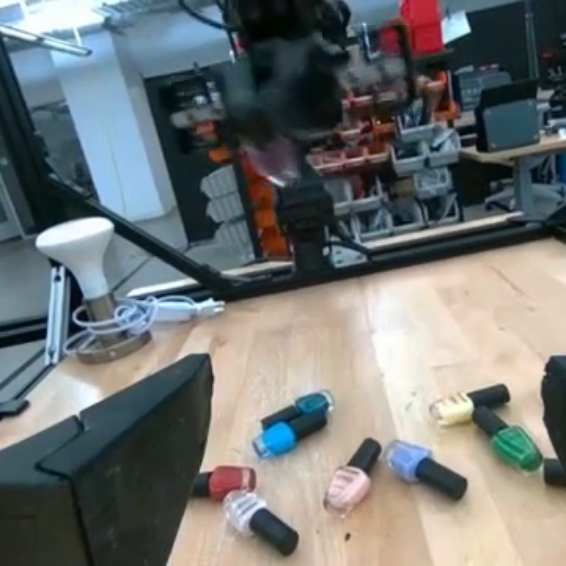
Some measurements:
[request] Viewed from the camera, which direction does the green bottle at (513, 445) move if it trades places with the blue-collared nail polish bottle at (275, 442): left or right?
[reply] Left
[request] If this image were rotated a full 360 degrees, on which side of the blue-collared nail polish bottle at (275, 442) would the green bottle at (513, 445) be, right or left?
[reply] Right
